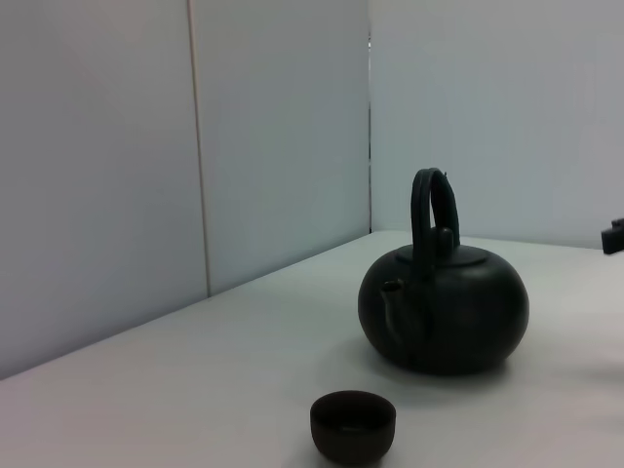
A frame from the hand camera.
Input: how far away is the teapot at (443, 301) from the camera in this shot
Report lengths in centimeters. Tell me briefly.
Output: Approximately 42.9 centimetres.
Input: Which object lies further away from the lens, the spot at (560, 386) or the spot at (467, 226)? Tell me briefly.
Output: My answer is the spot at (467, 226).
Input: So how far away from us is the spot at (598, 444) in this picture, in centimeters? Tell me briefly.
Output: Its depth is about 36.3 centimetres.
